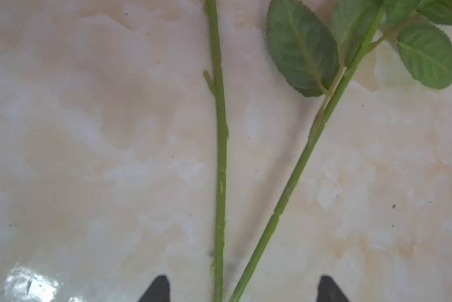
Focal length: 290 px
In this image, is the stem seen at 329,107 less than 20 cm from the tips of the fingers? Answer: yes
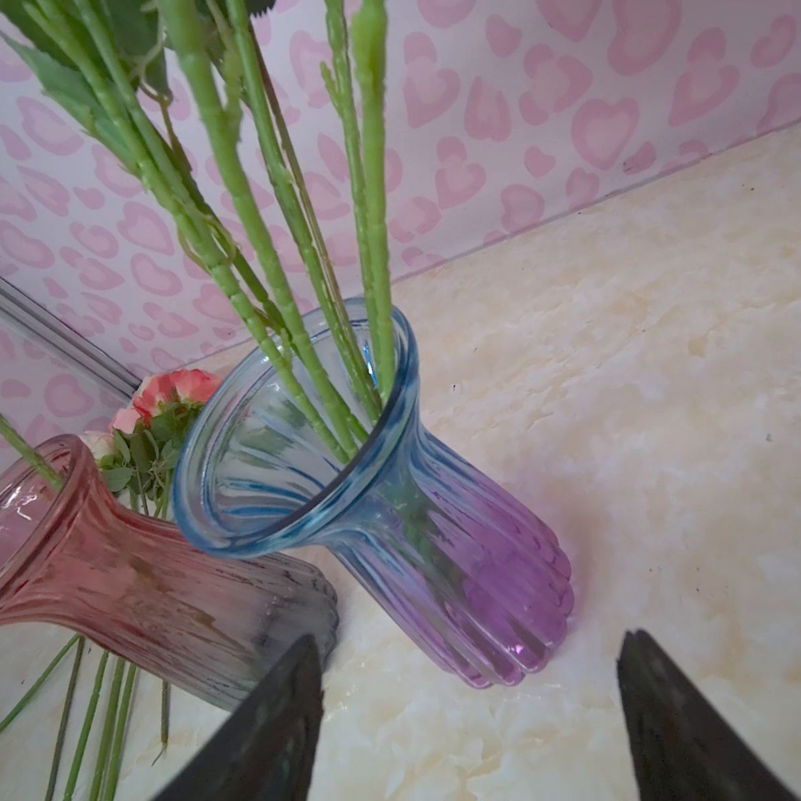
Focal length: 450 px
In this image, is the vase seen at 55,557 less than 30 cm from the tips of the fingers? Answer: yes
